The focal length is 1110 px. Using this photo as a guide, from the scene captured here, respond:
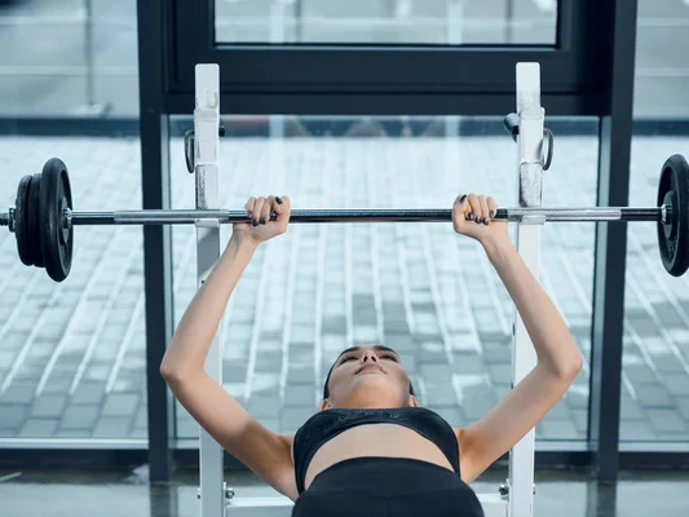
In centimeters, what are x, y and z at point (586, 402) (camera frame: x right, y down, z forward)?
(65, 39, 301)

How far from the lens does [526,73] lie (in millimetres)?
2130

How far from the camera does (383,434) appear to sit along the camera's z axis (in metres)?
1.91

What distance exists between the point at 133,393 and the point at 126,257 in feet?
1.21

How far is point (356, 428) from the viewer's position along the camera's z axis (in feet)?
6.35

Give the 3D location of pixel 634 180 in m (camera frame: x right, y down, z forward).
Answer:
(0.75, -0.20, 2.90)

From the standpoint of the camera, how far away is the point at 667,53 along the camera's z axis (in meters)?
2.81

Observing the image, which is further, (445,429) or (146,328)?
(146,328)

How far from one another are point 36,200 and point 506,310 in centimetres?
151

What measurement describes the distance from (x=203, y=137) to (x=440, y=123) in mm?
924

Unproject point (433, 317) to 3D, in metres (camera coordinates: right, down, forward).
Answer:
(0.24, 0.16, 3.03)

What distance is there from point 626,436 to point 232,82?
140cm

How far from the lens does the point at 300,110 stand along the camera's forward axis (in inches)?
108

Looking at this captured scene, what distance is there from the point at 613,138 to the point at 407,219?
89 cm

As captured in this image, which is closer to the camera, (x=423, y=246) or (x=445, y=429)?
(x=445, y=429)

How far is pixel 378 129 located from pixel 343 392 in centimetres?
99

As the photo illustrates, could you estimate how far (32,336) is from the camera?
2993mm

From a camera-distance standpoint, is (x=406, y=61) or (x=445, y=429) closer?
(x=445, y=429)

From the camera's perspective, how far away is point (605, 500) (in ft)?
9.13

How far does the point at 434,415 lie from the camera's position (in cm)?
201

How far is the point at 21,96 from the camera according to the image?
2809mm
